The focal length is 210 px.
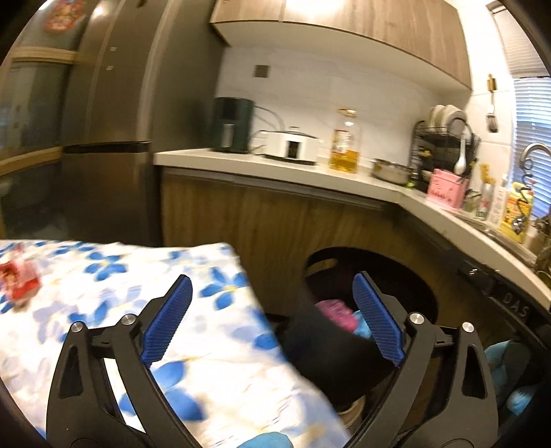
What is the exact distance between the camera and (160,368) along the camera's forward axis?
0.160m

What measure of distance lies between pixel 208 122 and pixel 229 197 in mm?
679

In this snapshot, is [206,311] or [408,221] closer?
[206,311]

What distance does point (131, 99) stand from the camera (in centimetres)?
55.4

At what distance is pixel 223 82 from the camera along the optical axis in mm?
1122

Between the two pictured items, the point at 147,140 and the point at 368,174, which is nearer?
the point at 147,140

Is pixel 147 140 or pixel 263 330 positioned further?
pixel 147 140

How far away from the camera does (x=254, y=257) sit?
85.7cm

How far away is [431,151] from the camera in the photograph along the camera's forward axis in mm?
1029

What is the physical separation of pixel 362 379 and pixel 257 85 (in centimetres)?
140.9

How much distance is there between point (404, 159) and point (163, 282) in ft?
4.773

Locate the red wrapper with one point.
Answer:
(19,279)

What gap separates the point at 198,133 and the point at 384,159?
115.6cm

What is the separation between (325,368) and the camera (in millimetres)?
211

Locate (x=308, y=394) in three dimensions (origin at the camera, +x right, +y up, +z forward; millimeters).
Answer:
(41, -203, 179)

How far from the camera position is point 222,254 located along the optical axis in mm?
436

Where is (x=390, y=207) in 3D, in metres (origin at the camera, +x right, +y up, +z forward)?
(0.459, 0.047, 0.733)

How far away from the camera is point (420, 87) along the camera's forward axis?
3.170ft
